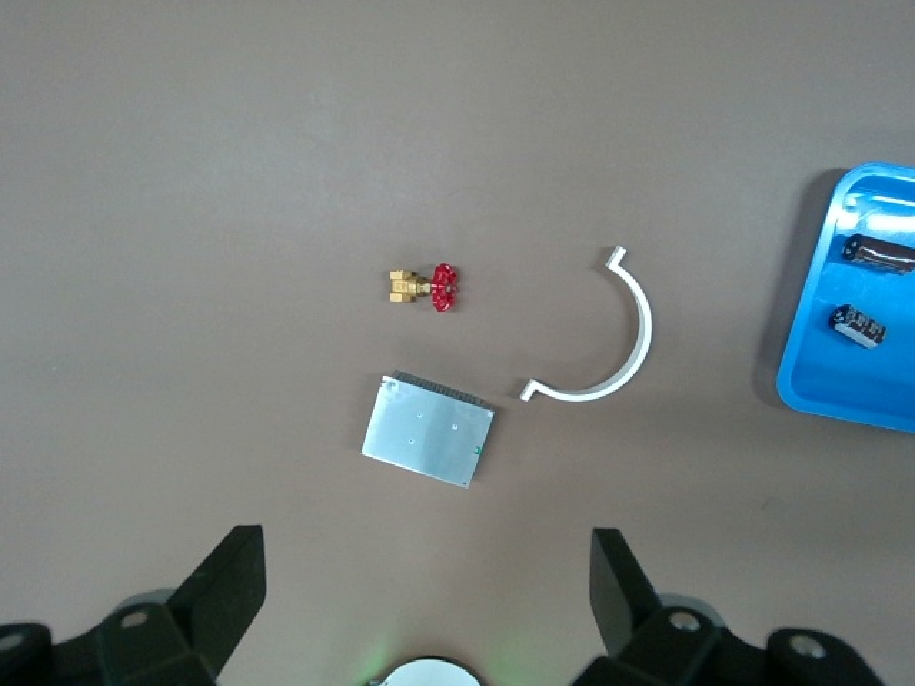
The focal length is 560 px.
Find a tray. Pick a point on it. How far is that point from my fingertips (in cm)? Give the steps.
Where the fingertips would meet: at (427, 558), depth ≈ 16.4 cm
Tray: at (831, 378), depth ≈ 61.8 cm
Forward = object depth - fingertip depth = 61.8 - 16.4 = 45.4 cm
Right of the fingertips ≈ 42.6 cm
Down from the fingertips ≈ -3.0 cm
Distance = √(forward² + right² + down²) = √(45.4² + 42.6² + (-3.0)²) = 62.3 cm
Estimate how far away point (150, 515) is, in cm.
71.5
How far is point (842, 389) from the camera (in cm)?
61.9
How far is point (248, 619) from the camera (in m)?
0.14
